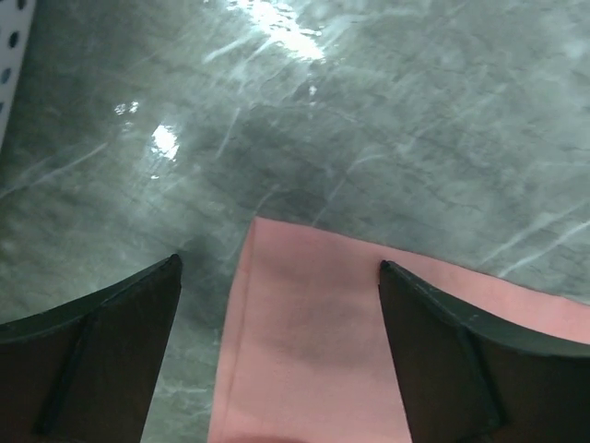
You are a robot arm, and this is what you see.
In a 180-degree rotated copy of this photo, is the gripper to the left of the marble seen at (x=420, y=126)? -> no
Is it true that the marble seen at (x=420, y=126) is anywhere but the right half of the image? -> no
